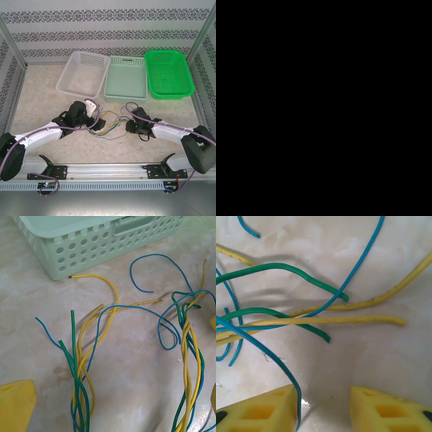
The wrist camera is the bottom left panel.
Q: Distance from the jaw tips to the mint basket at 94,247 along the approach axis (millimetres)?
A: 161mm
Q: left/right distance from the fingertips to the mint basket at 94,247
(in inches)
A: 1.4in to the left
